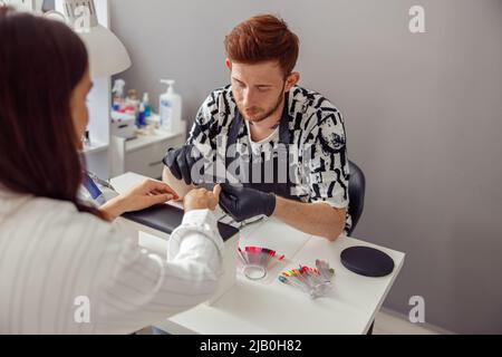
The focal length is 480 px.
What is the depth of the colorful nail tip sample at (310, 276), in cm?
120.5
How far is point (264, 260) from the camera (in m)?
1.270
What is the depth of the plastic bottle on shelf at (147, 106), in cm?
255.1
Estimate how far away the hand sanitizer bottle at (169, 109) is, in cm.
241.2
